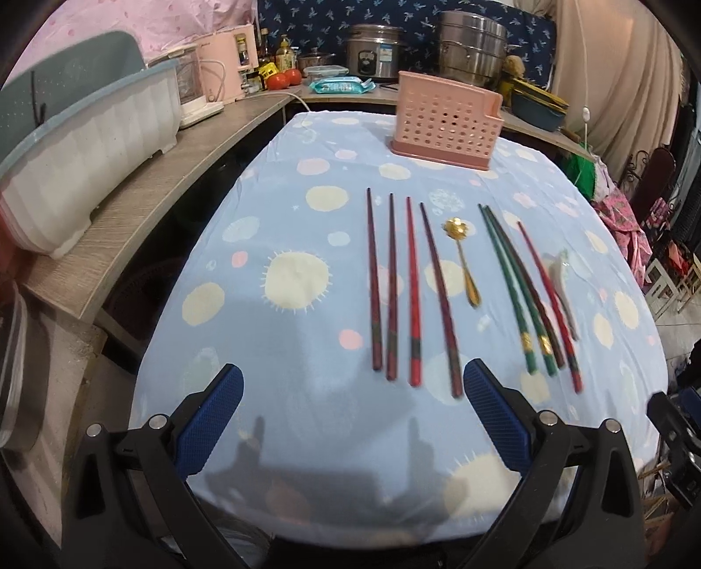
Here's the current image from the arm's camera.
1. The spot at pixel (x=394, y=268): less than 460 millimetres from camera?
Yes.
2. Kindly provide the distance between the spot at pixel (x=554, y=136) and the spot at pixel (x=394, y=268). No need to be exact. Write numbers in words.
Nine hundred forty-eight millimetres.
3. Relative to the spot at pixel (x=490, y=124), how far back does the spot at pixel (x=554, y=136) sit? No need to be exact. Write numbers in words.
Three hundred one millimetres.
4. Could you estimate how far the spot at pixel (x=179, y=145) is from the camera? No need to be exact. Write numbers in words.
Three hundred ninety millimetres.
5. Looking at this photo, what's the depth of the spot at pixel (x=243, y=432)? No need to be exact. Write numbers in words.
One hundred sixty-three millimetres.
